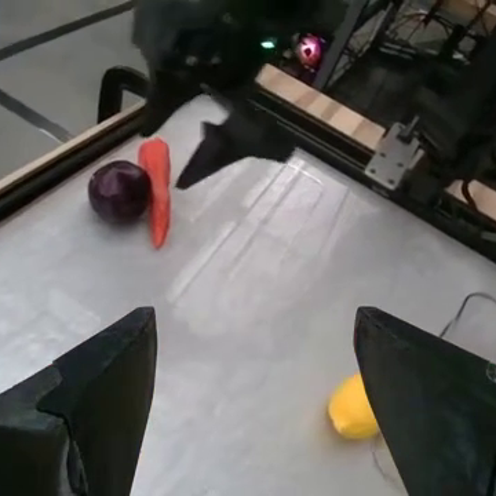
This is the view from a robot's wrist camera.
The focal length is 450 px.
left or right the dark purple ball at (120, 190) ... Left.
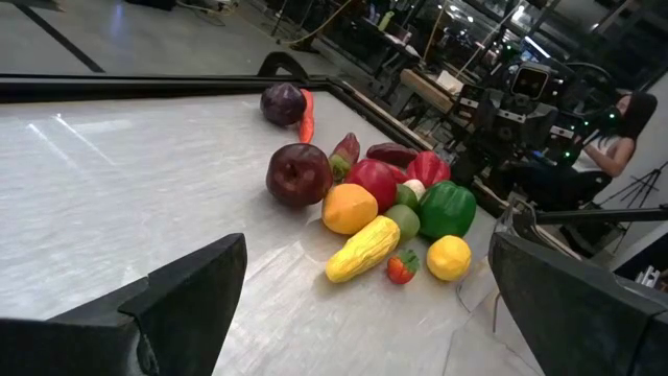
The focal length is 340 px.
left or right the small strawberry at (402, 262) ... Right.
